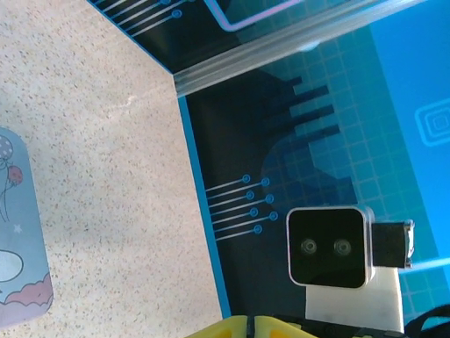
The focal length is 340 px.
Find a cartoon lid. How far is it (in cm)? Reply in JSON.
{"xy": [10, 291], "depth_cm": 20.5}
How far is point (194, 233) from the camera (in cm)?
63.1
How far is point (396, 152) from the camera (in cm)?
64.1
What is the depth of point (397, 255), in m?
0.167
